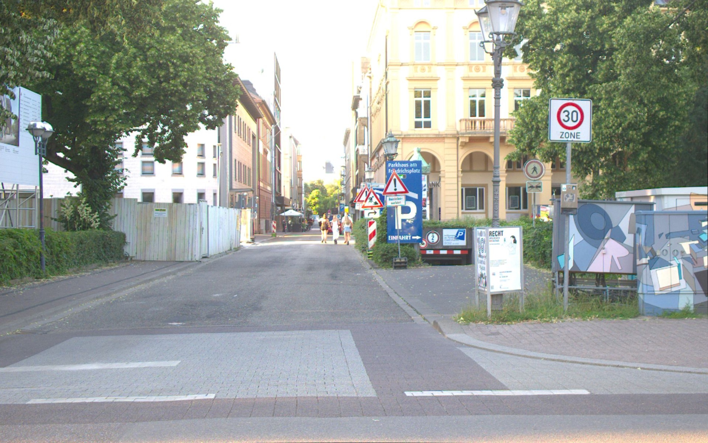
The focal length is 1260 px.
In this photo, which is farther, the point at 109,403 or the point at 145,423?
the point at 109,403

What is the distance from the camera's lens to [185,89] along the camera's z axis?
3823 centimetres

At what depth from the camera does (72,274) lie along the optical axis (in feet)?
104

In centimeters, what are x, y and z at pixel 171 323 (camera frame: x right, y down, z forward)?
(-270, 158, 1895)

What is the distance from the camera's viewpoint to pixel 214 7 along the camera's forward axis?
42.7 meters

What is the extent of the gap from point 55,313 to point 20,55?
6.72m

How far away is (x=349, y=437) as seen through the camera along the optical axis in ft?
26.6

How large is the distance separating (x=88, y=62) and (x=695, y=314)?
81.5 ft

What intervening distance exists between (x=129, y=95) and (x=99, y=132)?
147 inches

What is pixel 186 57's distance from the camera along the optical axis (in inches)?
1520

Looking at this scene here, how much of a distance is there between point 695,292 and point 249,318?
6.68m

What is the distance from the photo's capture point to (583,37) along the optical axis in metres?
50.5

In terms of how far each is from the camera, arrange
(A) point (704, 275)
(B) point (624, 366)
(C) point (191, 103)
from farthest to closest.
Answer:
(C) point (191, 103) → (A) point (704, 275) → (B) point (624, 366)

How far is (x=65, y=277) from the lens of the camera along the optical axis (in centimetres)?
3076

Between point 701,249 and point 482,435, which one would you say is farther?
point 701,249

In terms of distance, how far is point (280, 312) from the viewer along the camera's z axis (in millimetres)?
20808

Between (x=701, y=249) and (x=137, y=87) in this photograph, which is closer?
(x=701, y=249)

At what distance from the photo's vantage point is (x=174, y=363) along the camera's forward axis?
12994mm

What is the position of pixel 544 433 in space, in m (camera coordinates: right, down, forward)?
(1.27, 1.42, 8.34)

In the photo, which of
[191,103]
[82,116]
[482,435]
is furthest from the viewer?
[191,103]

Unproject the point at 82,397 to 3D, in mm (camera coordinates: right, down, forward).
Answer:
(-2246, 1493, 10548)

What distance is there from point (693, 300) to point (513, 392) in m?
7.10

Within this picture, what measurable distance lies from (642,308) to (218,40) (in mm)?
28216
